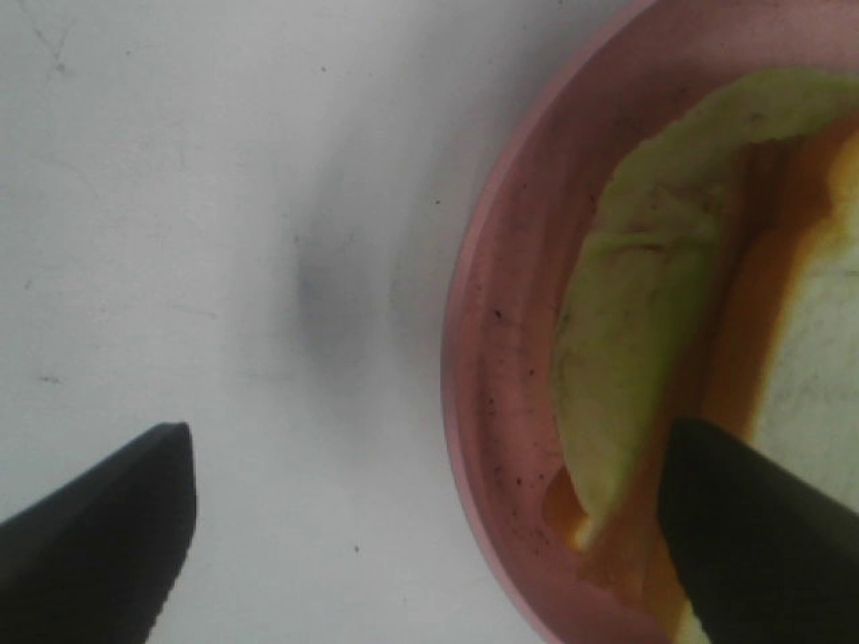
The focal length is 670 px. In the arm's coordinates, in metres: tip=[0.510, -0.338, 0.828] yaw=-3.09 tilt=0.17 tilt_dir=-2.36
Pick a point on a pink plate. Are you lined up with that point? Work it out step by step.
Pink plate: pixel (669, 50)
Going straight down, the gripper lands at: (392, 341)
Error right in the image: about 0.068 m
Error up in the image: about 0.079 m
Image right, in the arm's axes = (cos(yaw), sin(yaw)) = (cos(-3.09), sin(-3.09)) = (-0.999, -0.052)
Image up, in the arm's axes = (-sin(yaw), cos(yaw)) = (0.052, -0.999)
Move = error right * image right + error up * image up = 0.068 * (-0.999, -0.052) + 0.079 * (0.052, -0.999) = (-0.064, -0.082) m
Target = tip + move = (0.510, -0.338) + (-0.064, -0.082) = (0.446, -0.420) m
Distance to move = sqrt((-0.064)^2 + (-0.082)^2) = 0.104 m
Lined up (within 0.02 m)? 0.104 >= 0.02, so no
